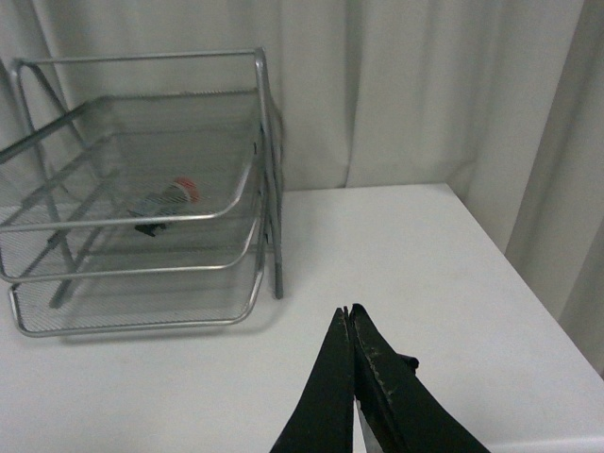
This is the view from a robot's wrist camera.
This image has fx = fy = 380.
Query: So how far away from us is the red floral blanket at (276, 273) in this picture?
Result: No red floral blanket in this image
Query: Locate a curtain with one point.
Result: (316, 123)
